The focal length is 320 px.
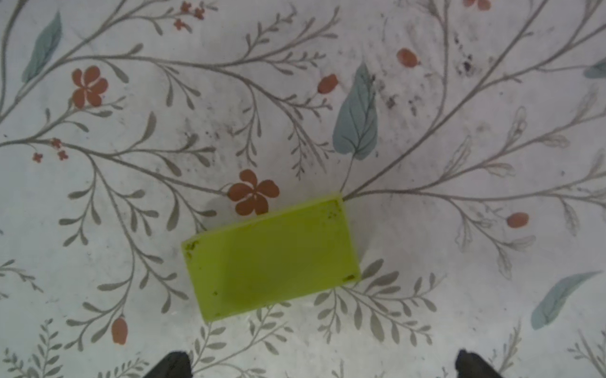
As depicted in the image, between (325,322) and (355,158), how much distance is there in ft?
0.208

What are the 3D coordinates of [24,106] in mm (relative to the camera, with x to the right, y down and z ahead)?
(-111, -31, 135)

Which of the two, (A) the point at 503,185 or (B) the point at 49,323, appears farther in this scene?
(B) the point at 49,323

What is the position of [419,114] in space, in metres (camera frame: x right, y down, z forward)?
(0.044, -0.026, 0.117)

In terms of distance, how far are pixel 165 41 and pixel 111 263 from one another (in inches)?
3.43

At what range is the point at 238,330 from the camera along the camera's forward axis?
0.133 metres

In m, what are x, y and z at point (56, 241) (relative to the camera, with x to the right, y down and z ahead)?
(-0.102, 0.021, 0.139)

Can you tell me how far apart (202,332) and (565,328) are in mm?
146

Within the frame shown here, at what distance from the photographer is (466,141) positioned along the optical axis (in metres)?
0.116

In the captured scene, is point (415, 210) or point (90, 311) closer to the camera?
point (415, 210)

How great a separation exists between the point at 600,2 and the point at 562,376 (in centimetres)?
13.3

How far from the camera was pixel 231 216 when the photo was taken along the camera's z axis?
0.130m

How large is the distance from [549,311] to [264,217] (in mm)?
115

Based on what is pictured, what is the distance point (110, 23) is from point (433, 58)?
4.88 inches

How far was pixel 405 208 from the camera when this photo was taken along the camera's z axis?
12.1 cm

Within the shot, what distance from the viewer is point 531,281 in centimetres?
11.7

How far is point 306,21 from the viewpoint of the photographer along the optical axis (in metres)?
0.119

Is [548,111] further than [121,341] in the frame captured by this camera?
No

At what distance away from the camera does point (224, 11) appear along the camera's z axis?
0.123 m

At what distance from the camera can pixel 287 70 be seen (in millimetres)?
122

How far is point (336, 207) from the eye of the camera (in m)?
0.110
